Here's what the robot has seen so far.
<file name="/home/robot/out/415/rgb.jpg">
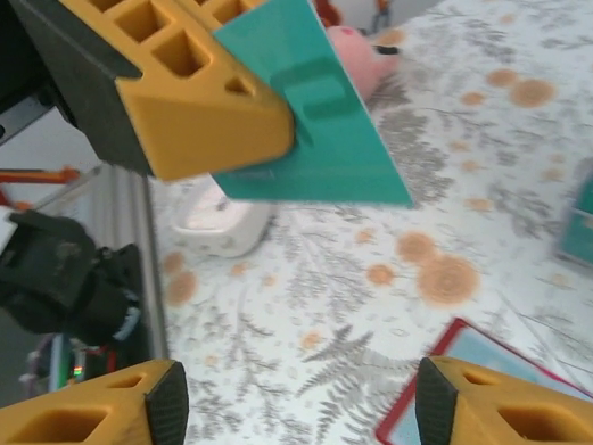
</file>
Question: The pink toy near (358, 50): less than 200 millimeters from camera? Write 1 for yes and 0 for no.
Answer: 0

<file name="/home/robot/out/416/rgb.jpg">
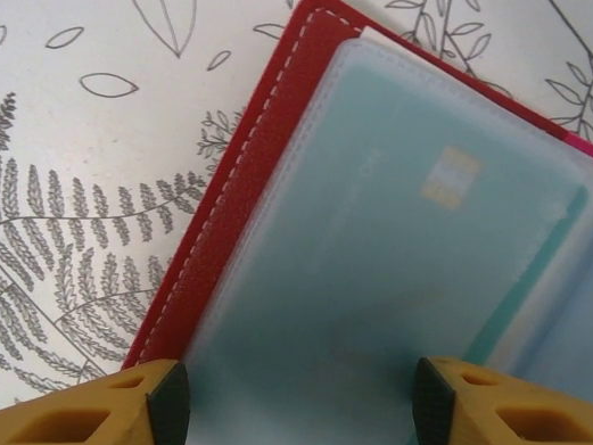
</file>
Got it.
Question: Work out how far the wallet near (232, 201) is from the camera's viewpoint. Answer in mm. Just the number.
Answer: 97

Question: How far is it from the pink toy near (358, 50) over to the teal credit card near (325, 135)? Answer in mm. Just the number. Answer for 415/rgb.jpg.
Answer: 402

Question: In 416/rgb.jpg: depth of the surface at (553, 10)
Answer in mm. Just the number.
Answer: 87

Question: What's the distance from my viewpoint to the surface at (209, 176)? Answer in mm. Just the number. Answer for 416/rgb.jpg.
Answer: 97

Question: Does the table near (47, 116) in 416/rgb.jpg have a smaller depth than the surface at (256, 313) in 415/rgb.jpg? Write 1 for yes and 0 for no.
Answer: 1

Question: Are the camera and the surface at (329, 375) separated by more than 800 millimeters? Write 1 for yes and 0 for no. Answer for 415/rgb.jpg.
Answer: 0

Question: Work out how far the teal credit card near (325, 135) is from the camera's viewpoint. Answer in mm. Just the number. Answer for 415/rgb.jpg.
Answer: 107

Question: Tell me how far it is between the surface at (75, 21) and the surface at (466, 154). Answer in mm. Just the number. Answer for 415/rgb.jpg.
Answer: 392

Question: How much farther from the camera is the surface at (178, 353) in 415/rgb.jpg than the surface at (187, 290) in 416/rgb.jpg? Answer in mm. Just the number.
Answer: 323

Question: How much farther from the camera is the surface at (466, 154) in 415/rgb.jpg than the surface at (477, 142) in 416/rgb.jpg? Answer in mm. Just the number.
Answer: 335

